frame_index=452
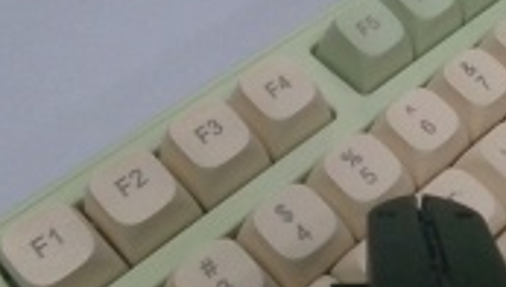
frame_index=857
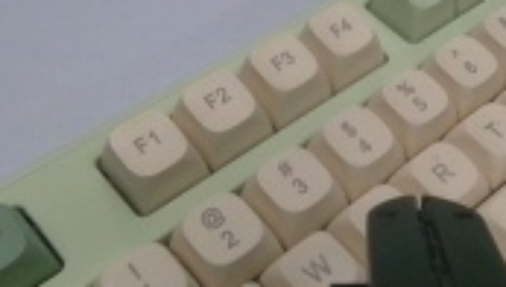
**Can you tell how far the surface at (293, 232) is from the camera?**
14 cm

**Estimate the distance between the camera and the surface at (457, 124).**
15 cm

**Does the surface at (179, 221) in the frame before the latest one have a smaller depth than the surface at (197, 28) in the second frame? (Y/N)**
Y

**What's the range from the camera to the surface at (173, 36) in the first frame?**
22 cm

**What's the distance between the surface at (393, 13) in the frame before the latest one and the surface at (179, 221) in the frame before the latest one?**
8 cm

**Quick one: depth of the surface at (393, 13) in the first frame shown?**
16 cm

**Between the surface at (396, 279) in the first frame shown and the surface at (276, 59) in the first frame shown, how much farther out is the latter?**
7 cm

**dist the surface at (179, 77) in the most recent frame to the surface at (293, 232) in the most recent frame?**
9 cm

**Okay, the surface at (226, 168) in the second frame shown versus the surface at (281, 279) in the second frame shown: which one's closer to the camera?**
the surface at (281, 279) in the second frame shown

